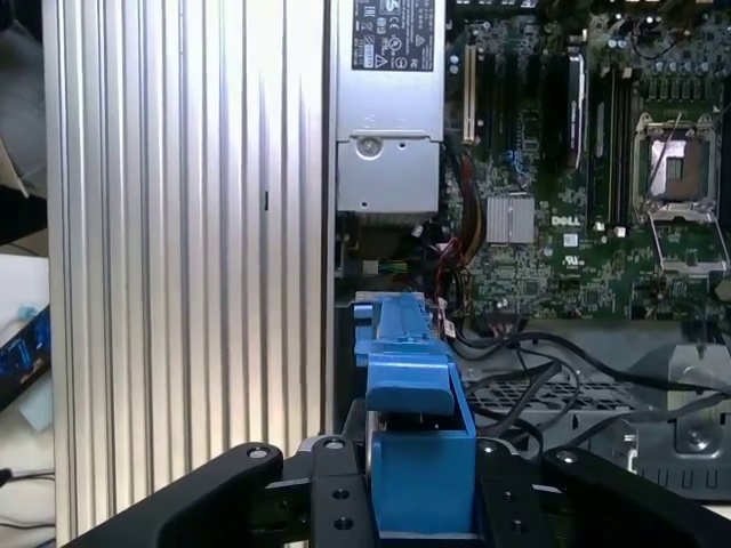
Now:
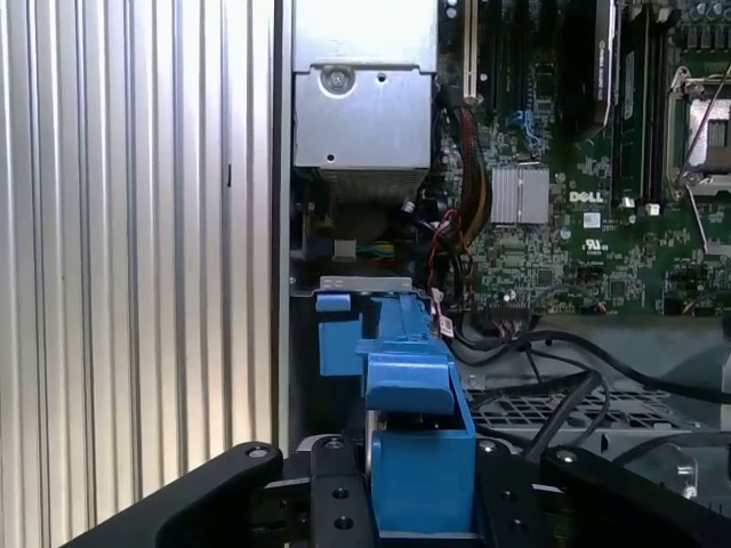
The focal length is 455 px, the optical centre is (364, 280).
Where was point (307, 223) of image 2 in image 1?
[344, 249]
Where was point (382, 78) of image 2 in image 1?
[402, 145]
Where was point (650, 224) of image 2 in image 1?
[619, 243]
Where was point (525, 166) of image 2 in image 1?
[515, 195]
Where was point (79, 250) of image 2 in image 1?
[141, 264]
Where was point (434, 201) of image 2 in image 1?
[439, 225]
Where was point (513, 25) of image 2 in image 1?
[505, 78]
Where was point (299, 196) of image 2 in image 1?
[338, 229]
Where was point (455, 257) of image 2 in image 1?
[456, 272]
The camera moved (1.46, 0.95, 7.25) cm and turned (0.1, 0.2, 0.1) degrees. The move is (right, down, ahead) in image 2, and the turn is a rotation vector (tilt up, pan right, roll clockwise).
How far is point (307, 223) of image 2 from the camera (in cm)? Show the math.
Match in image 1: (344, 249)
Lens distortion: small
Without the rotation = (344, 249) rotated by (-0.1, -0.2, -0.1) degrees = (342, 250)
Parallax in x = 342 - 307 = 35 px
Pixels from centre = 342 - 364 = -22 px
Depth = (focal length · move right - pixels from centre · move ahead) / parallax = (455 · 1.46 - (-22) · 7.25) / 35 = (664.3 - (-159.5)) / 35 = 823.8 / 35 = 23.5 cm
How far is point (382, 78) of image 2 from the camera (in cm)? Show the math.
Match in image 1: (402, 145)
Lens distortion: small
Without the rotation = (402, 145) rotated by (-0.1, -0.2, -0.1) degrees = (400, 146)
Parallax in y = 146 - 78 = 68 px
Pixels from centre = 146 - 280 = -134 px
Depth = (focal length · move down - pixels from centre · move ahead) / parallax = (455 · 0.95 - (-134) · 7.25) / 68 = (432.25 - (-971.5)) / 68 = 1403.75 / 68 = 20.6 cm
